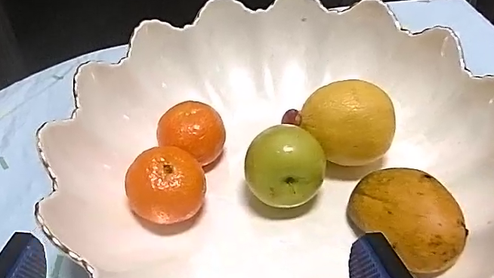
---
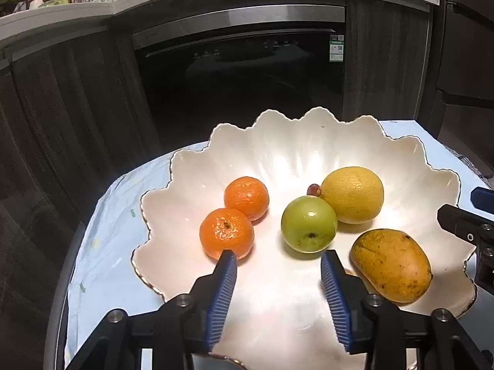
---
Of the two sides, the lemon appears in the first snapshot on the right.
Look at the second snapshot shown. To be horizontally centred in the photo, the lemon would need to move left.
